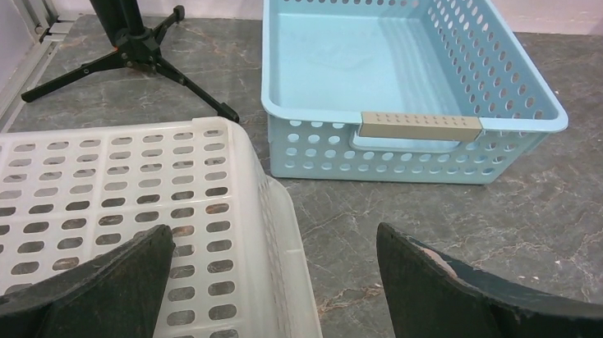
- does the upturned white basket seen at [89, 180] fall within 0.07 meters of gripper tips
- no
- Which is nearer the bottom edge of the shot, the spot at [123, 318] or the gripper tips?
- the spot at [123, 318]
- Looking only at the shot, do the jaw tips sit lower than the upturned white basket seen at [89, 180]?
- yes
